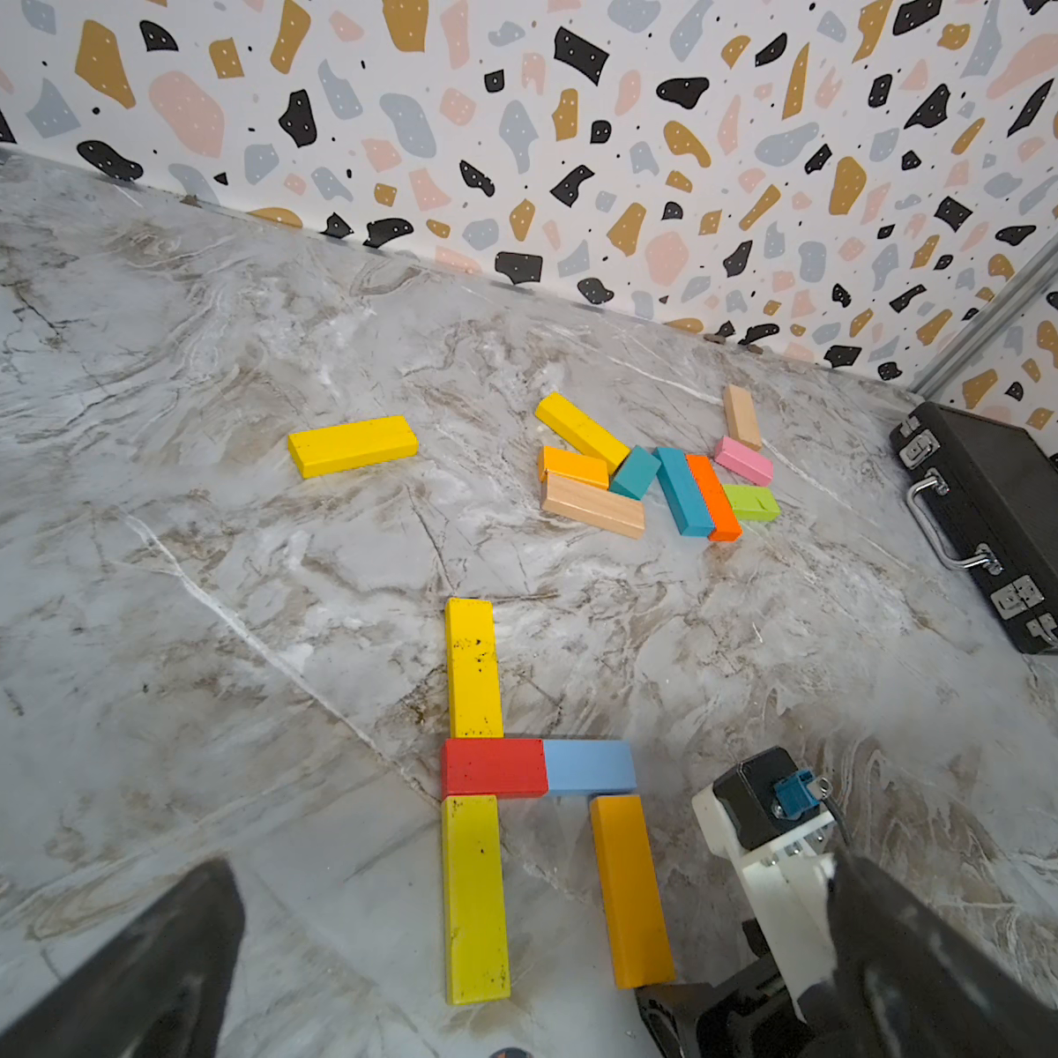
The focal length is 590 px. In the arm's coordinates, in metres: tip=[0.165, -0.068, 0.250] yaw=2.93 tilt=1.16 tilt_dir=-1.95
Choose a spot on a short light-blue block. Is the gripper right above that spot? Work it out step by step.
Short light-blue block: pixel (592, 765)
Where the gripper would land: (345, 988)
Error right in the picture ≈ 0.126 m
Error up in the picture ≈ 0.106 m
Picture right, in the arm's axes = (cos(yaw), sin(yaw)) = (cos(2.93), sin(2.93)) = (-0.978, 0.210)
Picture up, in the arm's axes = (-sin(yaw), cos(yaw)) = (-0.210, -0.978)
Move = error right · picture right + error up · picture up = 0.126 · (-0.978, 0.210) + 0.106 · (-0.210, -0.978) = (-0.145, -0.077) m
New position = tip + move = (0.165, -0.068) + (-0.145, -0.077) = (0.020, -0.145) m
Length of the move = √((-0.145)² + (-0.077)²) = 0.164 m
Lined up (within 0.02 m)? 0.164 ≥ 0.02, so no
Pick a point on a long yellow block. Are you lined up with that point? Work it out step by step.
Long yellow block: pixel (639, 938)
Where the gripper would land: (345, 988)
Error right in the picture ≈ 0.148 m
Error up in the picture ≈ 0.022 m
Picture right, in the arm's axes = (cos(yaw), sin(yaw)) = (cos(2.93), sin(2.93)) = (-0.978, 0.210)
Picture up, in the arm's axes = (-sin(yaw), cos(yaw)) = (-0.210, -0.978)
Move = error right · picture right + error up · picture up = 0.148 · (-0.978, 0.210) + 0.022 · (-0.210, -0.978) = (-0.149, 0.010) m
New position = tip + move = (0.165, -0.068) + (-0.149, 0.010) = (0.016, -0.058) m
Length of the move = √((-0.149)² + 0.010²) = 0.149 m
Lined up (within 0.02 m)? 0.149 ≥ 0.02, so no
